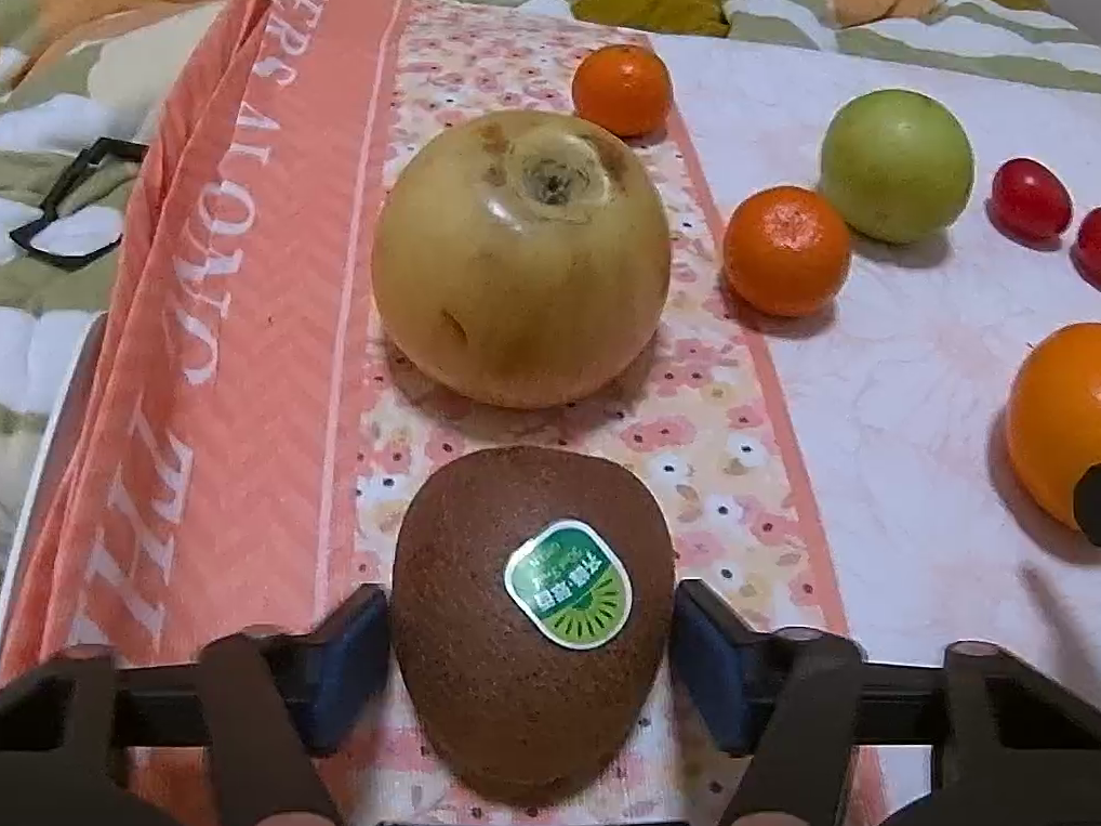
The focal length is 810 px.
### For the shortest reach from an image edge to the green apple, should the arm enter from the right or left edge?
Right.

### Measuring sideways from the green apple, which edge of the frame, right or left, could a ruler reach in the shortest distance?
Right.

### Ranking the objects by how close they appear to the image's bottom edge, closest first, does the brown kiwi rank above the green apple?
Yes.

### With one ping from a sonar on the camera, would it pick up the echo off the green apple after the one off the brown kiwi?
Yes.

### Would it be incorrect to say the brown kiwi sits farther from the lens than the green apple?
Yes.

